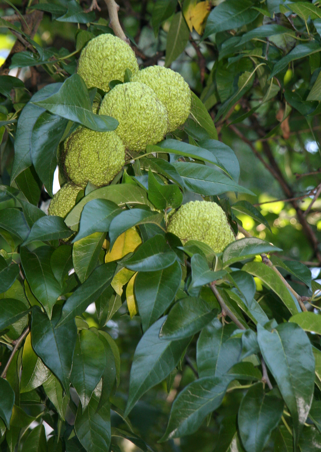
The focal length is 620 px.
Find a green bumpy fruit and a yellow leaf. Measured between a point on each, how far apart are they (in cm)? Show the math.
Green bumpy fruit: at (136, 114), depth ~ 93.3 cm
Yellow leaf: at (131, 297), depth ~ 97.4 cm
Offset across the image ~ 28.0 cm
Depth offset = 97.4 - 93.3 = 4.1 cm
Total distance = sqrt(offset across the image**2 + depth offset**2) = sqrt(28.0**2 + 4.1**2) = 28.3 cm
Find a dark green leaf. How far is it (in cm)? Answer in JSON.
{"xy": [290, 368], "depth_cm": 74.9}
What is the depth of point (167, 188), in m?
0.88
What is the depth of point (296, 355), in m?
0.76
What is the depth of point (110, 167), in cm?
95.3
